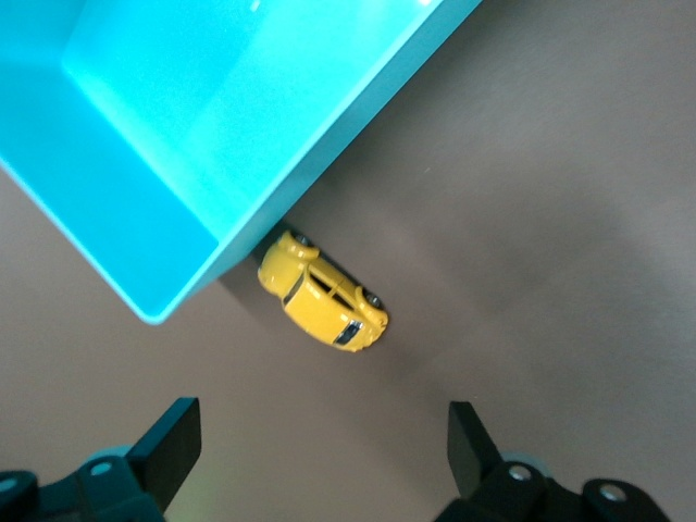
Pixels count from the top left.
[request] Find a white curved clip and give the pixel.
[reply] can't see any white curved clip
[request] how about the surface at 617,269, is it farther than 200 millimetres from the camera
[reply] yes
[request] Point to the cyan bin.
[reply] 197,143
